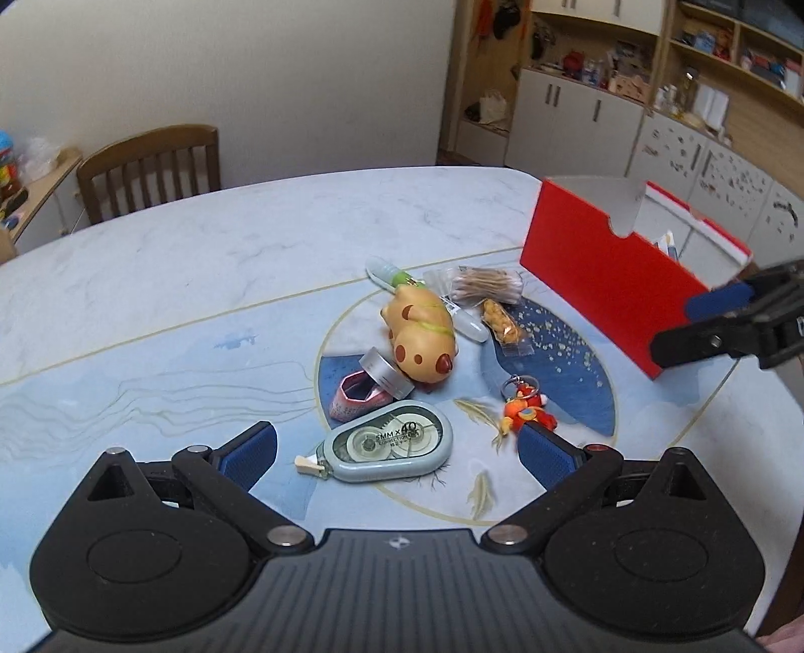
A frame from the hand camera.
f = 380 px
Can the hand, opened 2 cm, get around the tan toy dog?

No

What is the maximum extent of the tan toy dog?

Approx. 7.8 cm

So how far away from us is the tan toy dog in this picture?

Approx. 26.7 cm

